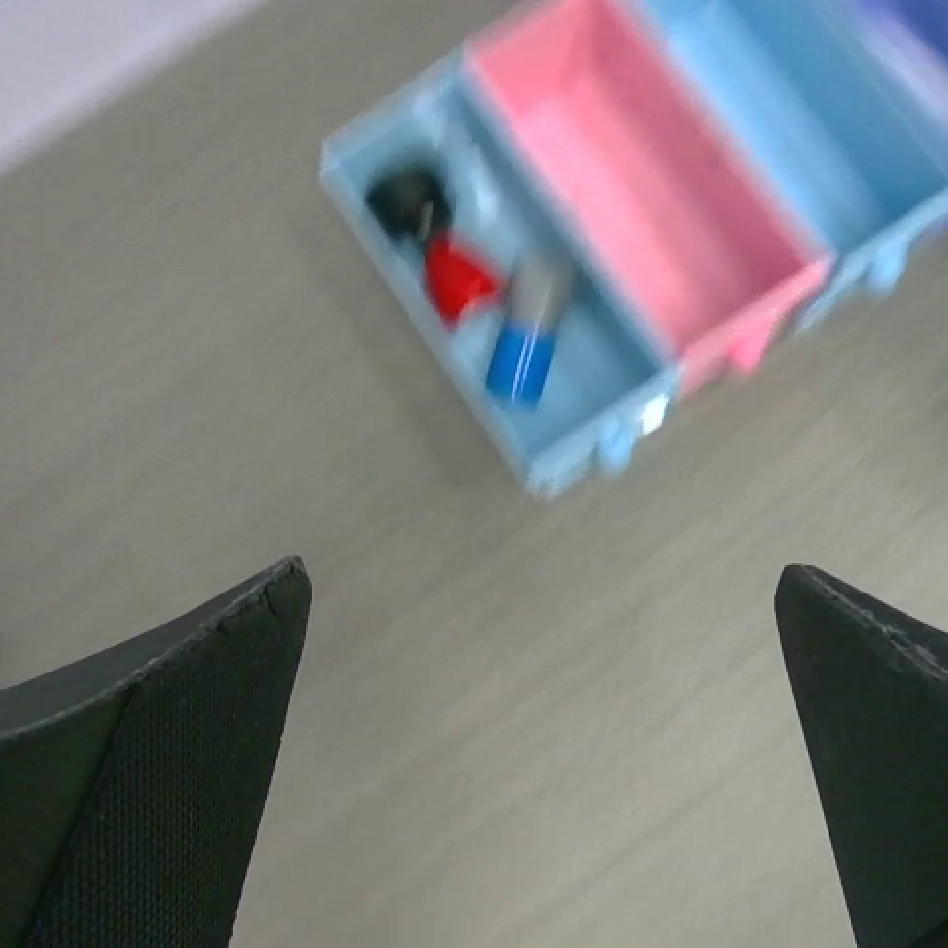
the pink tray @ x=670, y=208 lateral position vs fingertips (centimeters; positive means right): 5.6
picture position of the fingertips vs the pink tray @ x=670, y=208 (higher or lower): lower
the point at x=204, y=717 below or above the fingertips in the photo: below
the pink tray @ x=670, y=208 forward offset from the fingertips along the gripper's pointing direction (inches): 10.4
